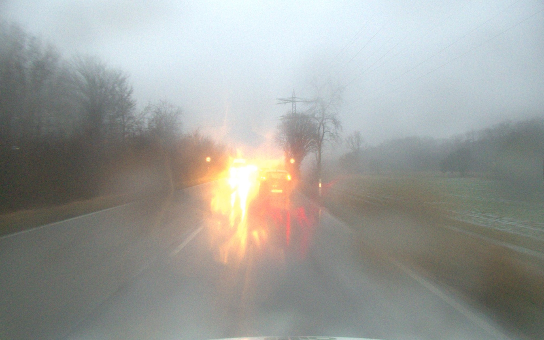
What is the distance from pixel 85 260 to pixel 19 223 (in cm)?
571

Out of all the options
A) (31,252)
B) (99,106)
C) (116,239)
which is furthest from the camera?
(99,106)

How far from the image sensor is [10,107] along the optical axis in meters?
18.8

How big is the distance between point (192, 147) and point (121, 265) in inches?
1989

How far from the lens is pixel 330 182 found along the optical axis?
2454 centimetres

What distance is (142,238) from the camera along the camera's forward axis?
9.73 meters

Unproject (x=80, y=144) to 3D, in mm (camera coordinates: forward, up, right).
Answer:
(25007, 1209, -10738)

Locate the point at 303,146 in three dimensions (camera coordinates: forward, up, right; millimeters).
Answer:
(57309, 2510, 3373)

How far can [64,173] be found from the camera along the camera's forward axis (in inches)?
854

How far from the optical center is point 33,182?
18934 millimetres

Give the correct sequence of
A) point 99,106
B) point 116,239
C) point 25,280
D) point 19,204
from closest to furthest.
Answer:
point 25,280 → point 116,239 → point 19,204 → point 99,106

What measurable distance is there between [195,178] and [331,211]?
41681 millimetres

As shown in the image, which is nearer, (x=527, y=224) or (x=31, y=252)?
(x=31, y=252)

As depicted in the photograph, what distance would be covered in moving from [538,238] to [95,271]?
56.7ft

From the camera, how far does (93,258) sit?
7.73 metres

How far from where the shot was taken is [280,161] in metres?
57.5

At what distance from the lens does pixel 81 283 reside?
6081 millimetres

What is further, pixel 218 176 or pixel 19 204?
pixel 218 176

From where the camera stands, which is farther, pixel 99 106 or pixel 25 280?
pixel 99 106

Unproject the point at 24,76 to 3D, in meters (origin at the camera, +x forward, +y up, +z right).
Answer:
(19.97, 3.79, -11.01)

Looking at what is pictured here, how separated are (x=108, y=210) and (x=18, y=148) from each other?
23.1 feet

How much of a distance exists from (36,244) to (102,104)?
2723cm

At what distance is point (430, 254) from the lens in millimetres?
8437
